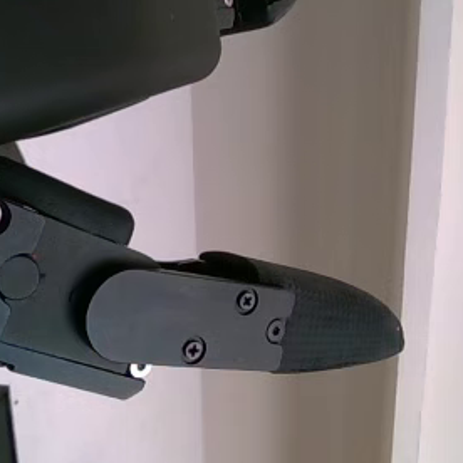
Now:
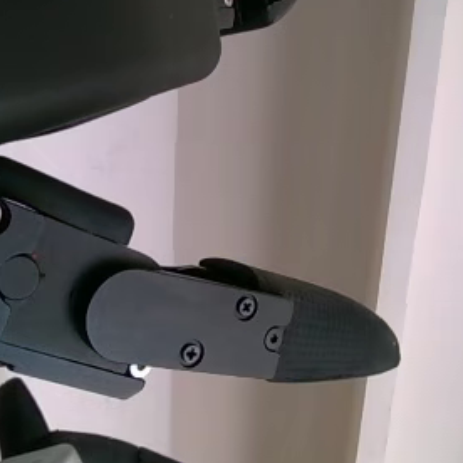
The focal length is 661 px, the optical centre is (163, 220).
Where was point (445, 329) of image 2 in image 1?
out of view
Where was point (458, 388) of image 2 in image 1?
out of view
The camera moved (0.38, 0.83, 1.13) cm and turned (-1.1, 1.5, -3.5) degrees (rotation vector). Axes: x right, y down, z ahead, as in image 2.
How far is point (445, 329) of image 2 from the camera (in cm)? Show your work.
In image 1: out of view, so can't triangulate
Depth by eye ≈ 43.8 cm
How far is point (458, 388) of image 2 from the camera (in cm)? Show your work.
In image 1: out of view, so can't triangulate
Depth by eye ≈ 45.0 cm
